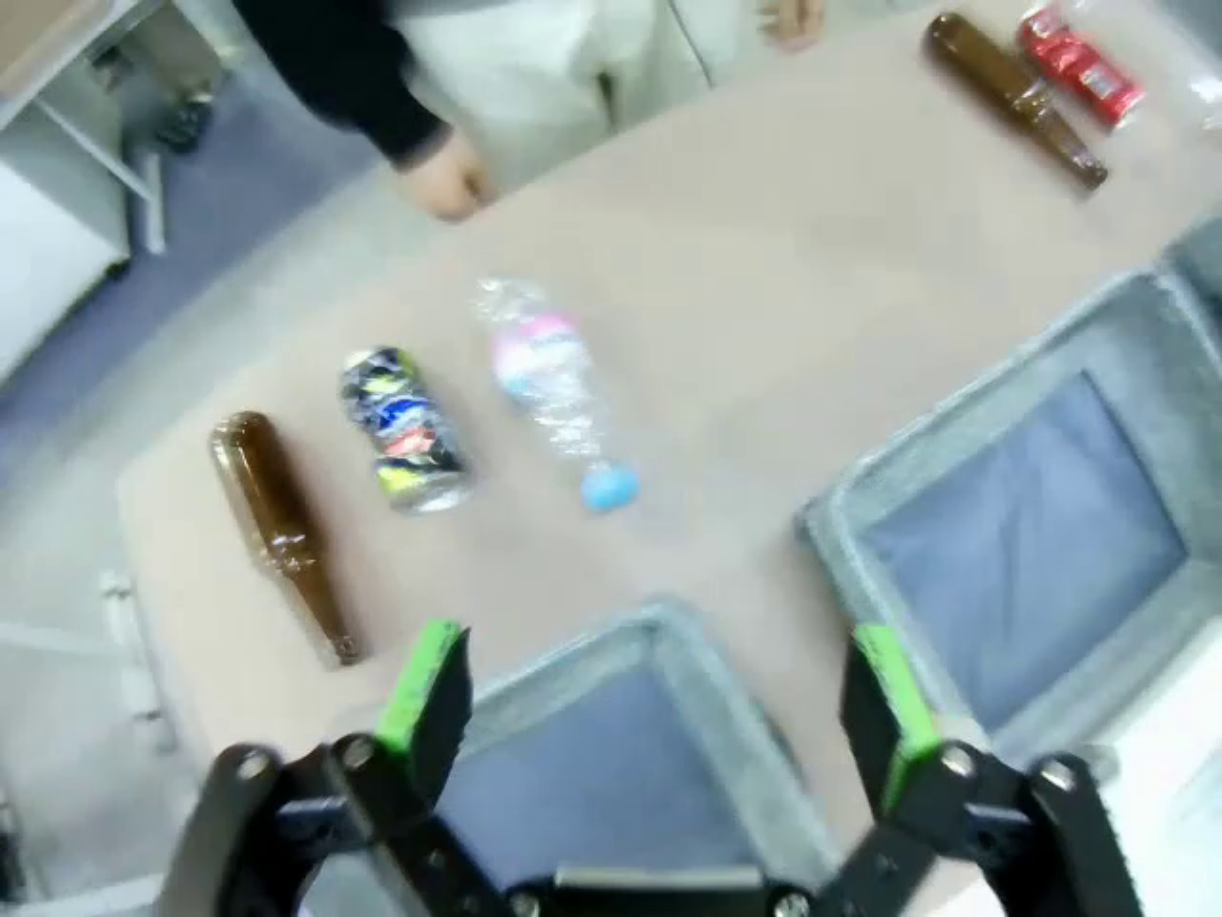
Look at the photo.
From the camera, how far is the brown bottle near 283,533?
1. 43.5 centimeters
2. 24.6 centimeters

1.

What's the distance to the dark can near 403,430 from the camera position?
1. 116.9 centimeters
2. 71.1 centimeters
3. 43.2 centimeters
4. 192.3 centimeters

3.

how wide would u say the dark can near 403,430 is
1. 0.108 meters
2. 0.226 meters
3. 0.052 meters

3.

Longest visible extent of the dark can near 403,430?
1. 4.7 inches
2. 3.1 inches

1.

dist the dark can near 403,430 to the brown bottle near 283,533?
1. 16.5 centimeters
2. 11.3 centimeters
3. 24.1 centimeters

2.

